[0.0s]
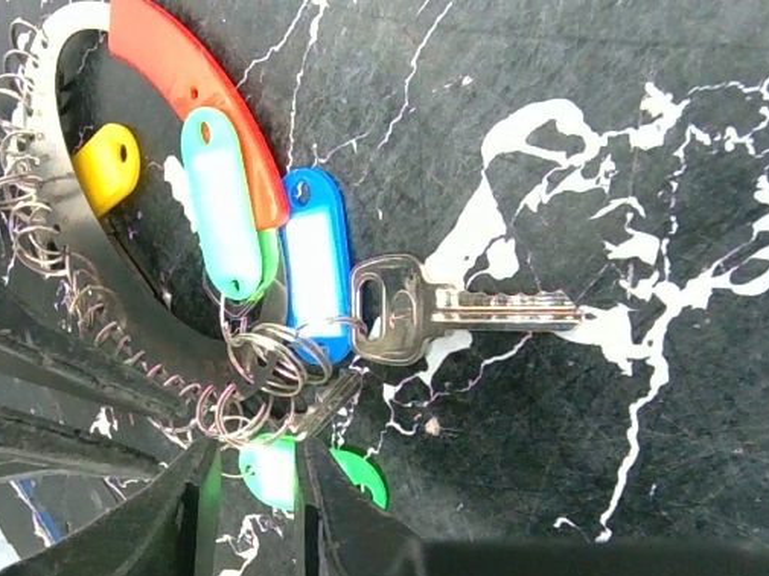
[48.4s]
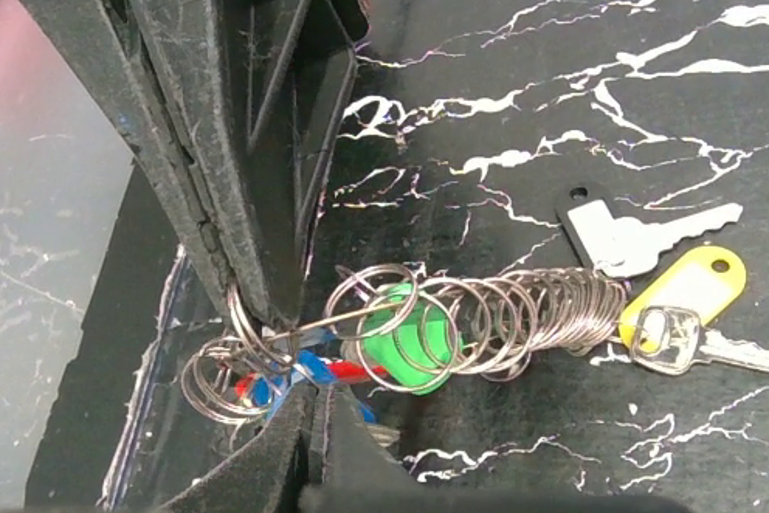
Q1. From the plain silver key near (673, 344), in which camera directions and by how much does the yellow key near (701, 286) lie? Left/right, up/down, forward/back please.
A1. Right: 12 mm / up: 20 mm / forward: 4 mm.

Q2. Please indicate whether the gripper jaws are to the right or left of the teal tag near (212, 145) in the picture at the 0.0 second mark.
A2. Right.

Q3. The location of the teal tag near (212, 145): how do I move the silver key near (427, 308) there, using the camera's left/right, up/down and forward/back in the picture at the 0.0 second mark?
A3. Left: 50 mm / up: 43 mm / forward: 20 mm.

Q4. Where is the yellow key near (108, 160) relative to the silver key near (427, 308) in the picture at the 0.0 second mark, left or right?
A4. Left.

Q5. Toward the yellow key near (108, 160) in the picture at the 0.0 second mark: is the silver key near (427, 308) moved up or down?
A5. Up.

